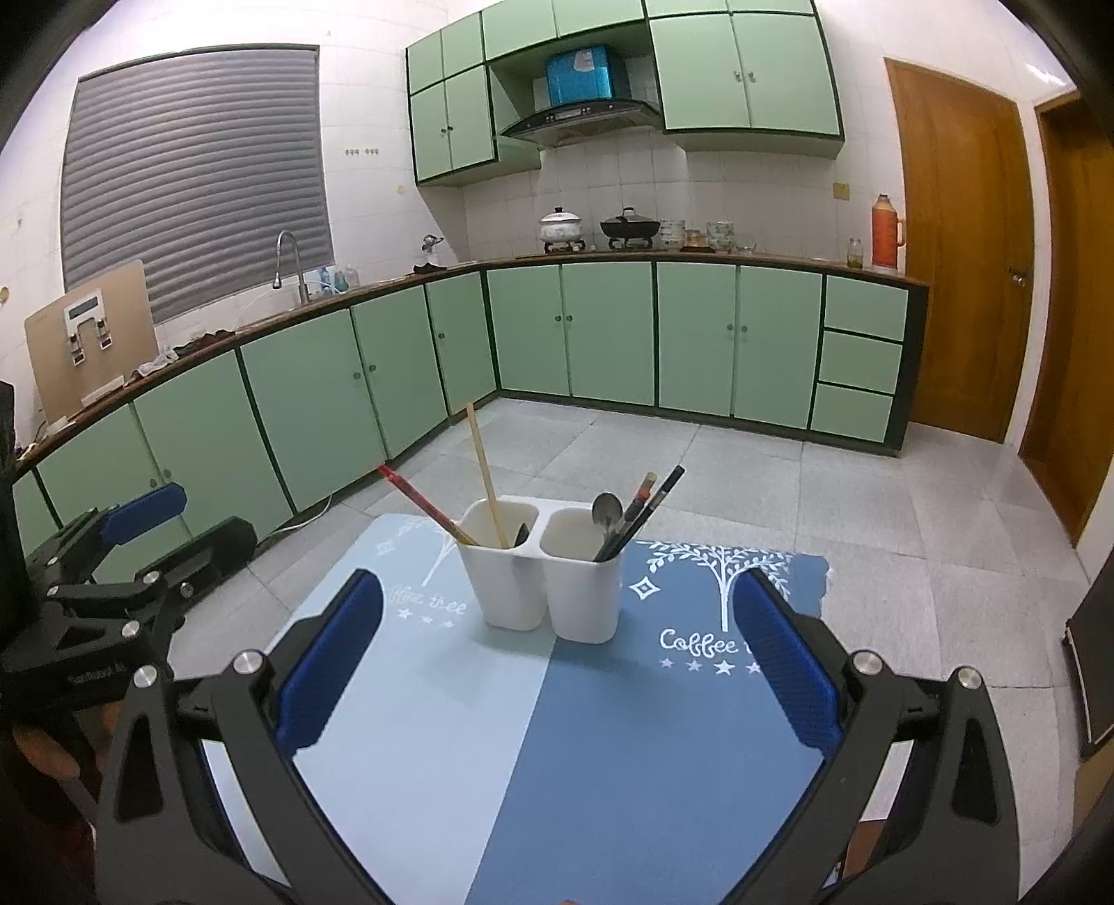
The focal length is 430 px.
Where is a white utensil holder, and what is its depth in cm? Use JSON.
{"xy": [555, 573], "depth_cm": 35.1}
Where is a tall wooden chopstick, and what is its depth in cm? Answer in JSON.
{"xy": [500, 535], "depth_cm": 40.3}
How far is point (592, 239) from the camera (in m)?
2.284
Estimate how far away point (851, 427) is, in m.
1.553
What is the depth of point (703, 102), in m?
1.270
